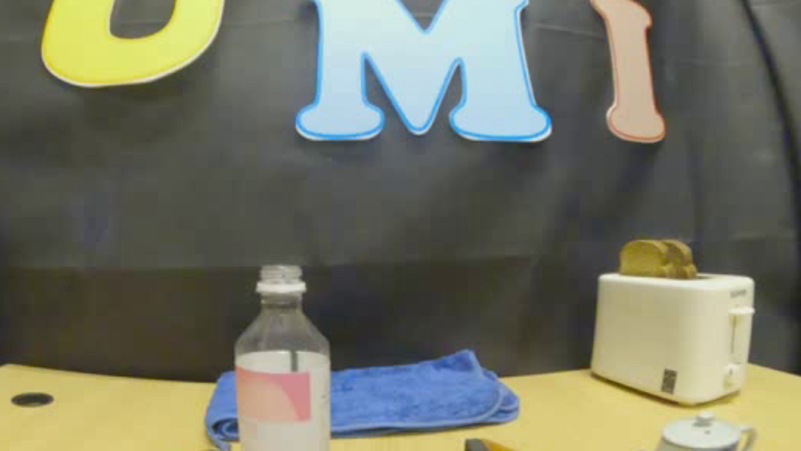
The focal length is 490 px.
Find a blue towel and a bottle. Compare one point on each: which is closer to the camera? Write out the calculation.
Blue towel: at (437, 394), depth ≈ 54.8 cm
Bottle: at (279, 347), depth ≈ 30.7 cm
Comparison: 30.7 < 54.8
Closer to the camera: bottle
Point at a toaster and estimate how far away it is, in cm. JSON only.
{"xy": [673, 324], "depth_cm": 49.0}
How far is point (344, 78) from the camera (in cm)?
65.2
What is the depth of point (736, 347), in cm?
44.3
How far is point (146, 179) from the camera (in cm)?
64.2
